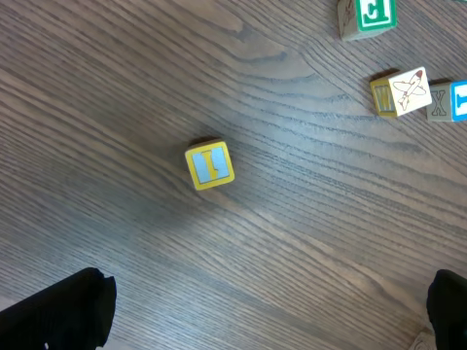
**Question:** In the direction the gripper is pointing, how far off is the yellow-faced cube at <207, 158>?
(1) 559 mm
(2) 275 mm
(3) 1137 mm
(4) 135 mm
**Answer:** (4) 135 mm

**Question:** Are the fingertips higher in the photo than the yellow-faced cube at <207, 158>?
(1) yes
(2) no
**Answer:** (2) no

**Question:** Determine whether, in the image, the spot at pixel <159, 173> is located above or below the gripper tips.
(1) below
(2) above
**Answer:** (2) above

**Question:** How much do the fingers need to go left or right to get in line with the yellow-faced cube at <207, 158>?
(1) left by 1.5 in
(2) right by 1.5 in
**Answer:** (1) left by 1.5 in

